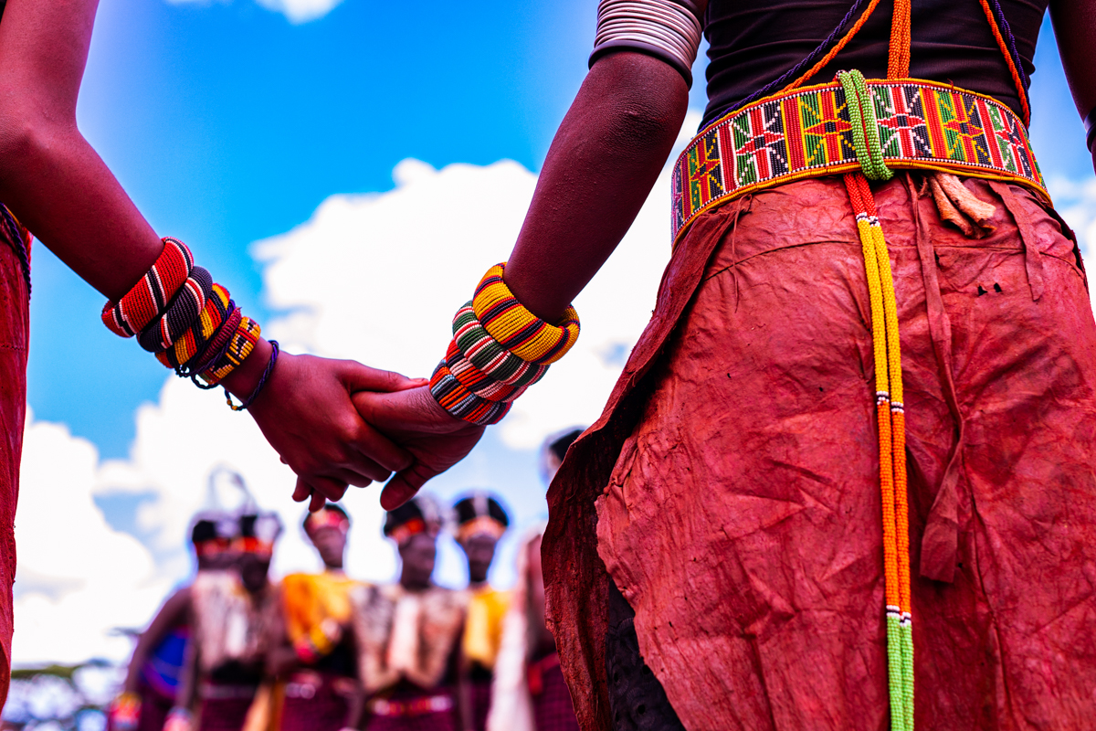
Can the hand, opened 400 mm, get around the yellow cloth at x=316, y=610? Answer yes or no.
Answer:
Yes.
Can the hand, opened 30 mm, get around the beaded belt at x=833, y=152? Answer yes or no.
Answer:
No.
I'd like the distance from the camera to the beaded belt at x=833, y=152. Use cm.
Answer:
Somewhere near 114.4 cm.
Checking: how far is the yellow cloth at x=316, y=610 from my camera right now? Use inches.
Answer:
168.0 in from the camera.
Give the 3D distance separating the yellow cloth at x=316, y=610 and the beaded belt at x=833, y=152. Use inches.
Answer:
Around 132.6 in.
